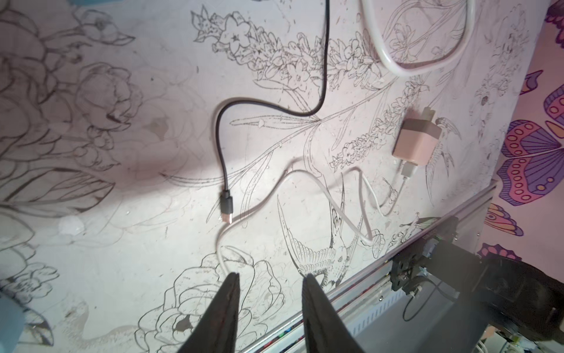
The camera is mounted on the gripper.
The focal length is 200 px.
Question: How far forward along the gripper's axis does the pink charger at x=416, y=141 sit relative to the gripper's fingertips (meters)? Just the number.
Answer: 0.151

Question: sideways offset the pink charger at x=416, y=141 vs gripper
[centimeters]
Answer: 16.3 right

